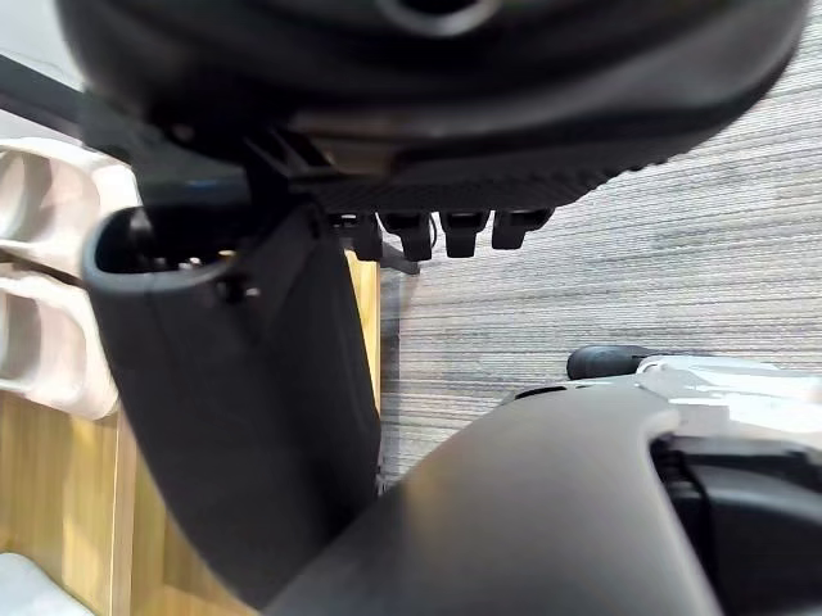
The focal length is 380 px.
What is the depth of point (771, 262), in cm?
44.7
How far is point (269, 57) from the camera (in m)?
0.041
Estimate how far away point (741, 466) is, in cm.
6.1
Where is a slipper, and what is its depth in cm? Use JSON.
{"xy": [53, 359], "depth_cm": 25.9}
